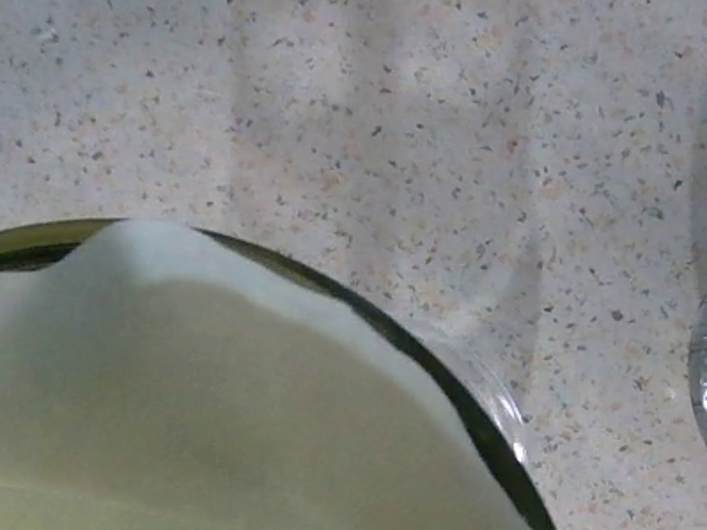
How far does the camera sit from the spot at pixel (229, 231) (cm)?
Around 25.6 cm.

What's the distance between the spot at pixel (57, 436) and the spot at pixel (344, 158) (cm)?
Around 18.3 cm.

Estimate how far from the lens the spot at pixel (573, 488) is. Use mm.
Around 223 mm.

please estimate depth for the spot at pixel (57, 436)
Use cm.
Around 7.8 cm.

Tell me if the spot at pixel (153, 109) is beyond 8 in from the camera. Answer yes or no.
Yes.

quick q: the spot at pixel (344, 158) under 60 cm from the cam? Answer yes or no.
Yes.

